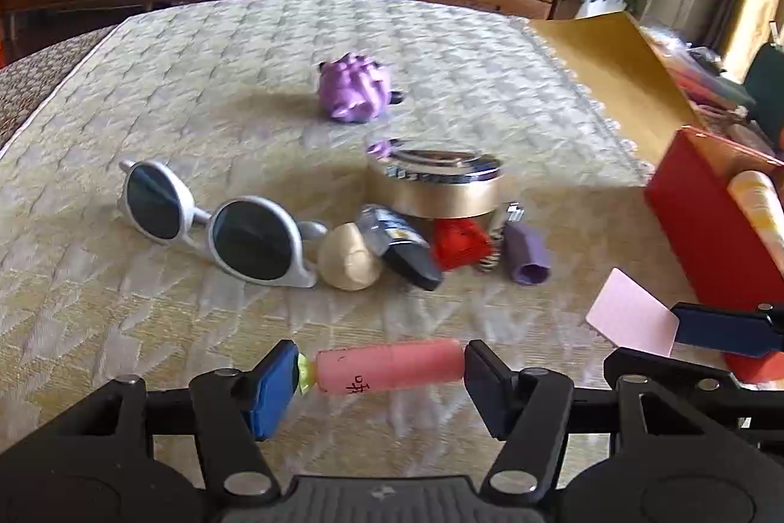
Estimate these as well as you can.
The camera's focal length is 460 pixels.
If something moved straight from the lens to each object at the same pace, which trip, to the red packet at 458,241 or the pink tube at 388,372, would be quicker?
(A) the pink tube
(B) the red packet
A
A rangefinder aimed at the pink tube at 388,372 accidentally measured the red packet at 458,241 instead. Is the resulting reading for the pink tube at 388,372 too high or too low?
(A) too high
(B) too low
A
If the purple cap at 529,254 slid into the beige ball at 348,264, which way would the beige ball at 348,264 get knocked from the camera's view, right or left?
(A) right
(B) left
B
Someone sees this photo reflected in a mirror. Which half, right or left, should they look at to find the part of the patterned yellow cloth at 83,262?
(A) right
(B) left
A
In a top-to-bottom list of what's in the photo, would the red packet at 458,241 be placed ahead of the pink tube at 388,372?
(A) yes
(B) no
A
Does nudging the beige ball at 348,264 toward the right edge of the picture mean closing in on the purple cap at 529,254 sideways?
(A) no
(B) yes
B
